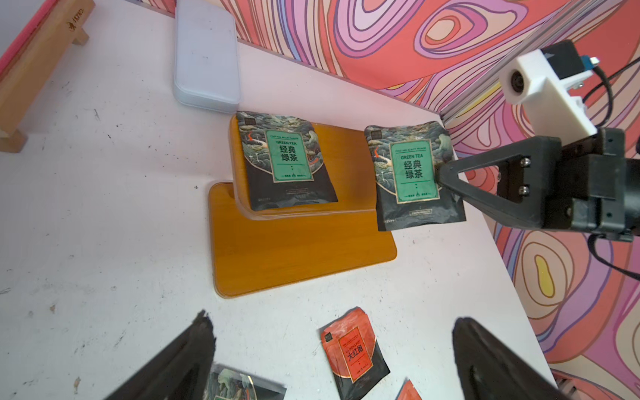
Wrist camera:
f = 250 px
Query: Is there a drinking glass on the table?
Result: No, there is no drinking glass on the table.
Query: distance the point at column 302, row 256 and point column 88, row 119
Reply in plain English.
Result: The distance is about 29.3 cm.
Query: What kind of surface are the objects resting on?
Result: They are on a white tabletop with some marks and specks on it.
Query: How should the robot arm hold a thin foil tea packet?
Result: Gently by its edge, without tearing it.
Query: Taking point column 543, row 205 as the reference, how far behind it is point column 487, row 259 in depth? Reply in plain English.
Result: Something like 39.7 cm.
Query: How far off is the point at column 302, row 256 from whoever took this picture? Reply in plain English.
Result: It's roughly 34.7 cm from the lens.
